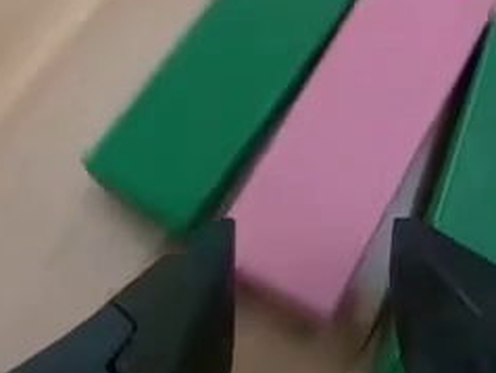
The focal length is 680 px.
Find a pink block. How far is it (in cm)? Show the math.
Location: (307, 211)
Edge pixels: (299, 97), (411, 157)
Size in pixels = √((411 − 299)² + (157 − 97)²) = 127 px
Physical size ≈ 2.4 cm
Distance = focal length × physical size ÷ size in pixels = 680 × 2.4 ÷ 127 = 12.9 cm
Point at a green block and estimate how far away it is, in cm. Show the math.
Location: (182, 140)
Edge pixels: (195, 23), (290, 99)
Size in pixels = √((290 − 195)² + (99 − 23)²) = 122 px
Physical size ≈ 2.5 cm
Distance = focal length × physical size ÷ size in pixels = 680 × 2.5 ÷ 122 = 13.9 cm
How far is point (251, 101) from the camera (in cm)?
13.1
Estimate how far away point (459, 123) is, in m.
0.132
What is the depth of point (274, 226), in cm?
12.3
